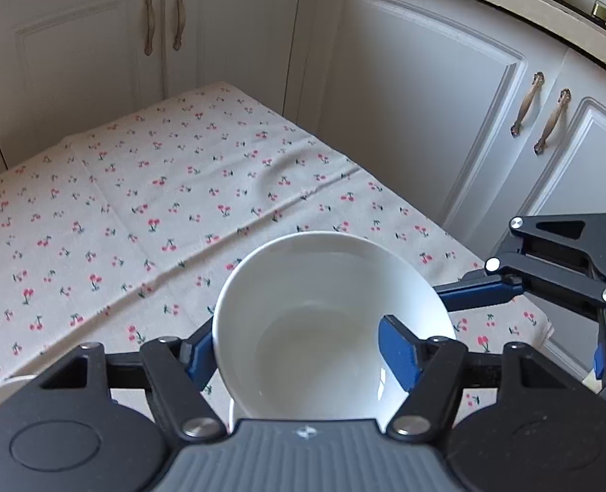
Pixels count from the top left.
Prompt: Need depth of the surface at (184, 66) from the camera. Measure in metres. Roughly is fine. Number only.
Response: 0.68

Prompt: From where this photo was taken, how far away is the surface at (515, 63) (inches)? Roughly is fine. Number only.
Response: 20

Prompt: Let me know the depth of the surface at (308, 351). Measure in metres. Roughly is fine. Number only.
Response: 0.16

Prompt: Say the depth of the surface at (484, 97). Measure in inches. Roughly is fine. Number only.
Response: 23

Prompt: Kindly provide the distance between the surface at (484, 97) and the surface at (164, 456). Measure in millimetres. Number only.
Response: 736

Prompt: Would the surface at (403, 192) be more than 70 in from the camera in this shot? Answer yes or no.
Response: No.

